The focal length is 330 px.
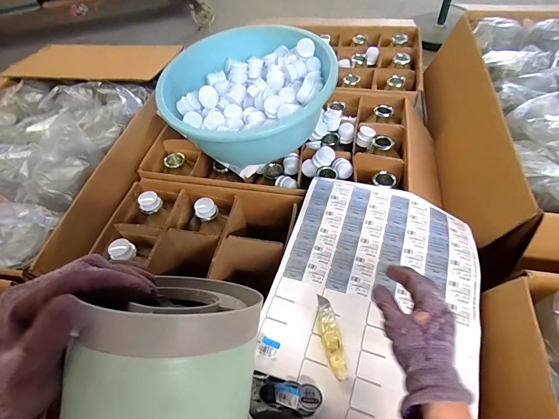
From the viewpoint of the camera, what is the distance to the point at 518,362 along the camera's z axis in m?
0.424

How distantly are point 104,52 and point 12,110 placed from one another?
478 mm

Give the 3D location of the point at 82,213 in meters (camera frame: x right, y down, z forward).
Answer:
(-0.368, 0.008, 0.616)

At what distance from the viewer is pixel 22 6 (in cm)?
161.6

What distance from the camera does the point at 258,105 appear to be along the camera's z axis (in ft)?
2.172

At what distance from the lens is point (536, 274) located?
1.532 feet

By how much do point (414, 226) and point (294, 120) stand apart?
0.284 m

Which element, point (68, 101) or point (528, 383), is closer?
point (528, 383)

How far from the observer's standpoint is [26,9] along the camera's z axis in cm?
163.2

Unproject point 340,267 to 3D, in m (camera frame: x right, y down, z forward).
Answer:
(0.101, 0.097, 0.549)

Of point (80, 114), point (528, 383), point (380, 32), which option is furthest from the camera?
point (380, 32)

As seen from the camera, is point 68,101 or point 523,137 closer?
point 523,137

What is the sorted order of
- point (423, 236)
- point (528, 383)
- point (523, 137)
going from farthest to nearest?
point (523, 137)
point (423, 236)
point (528, 383)

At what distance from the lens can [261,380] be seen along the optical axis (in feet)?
1.463

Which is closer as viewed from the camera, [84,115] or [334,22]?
[84,115]

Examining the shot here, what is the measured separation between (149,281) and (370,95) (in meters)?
0.761

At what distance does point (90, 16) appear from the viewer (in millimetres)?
1808

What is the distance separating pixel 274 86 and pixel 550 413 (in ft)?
2.178

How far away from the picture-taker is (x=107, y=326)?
0.637 feet

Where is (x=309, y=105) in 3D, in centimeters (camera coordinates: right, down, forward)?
(5.3, -18.8, 59.7)

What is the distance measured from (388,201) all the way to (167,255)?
17.31 inches

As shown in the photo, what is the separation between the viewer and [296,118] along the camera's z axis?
59.8 centimetres

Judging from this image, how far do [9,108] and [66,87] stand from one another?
5.64 inches
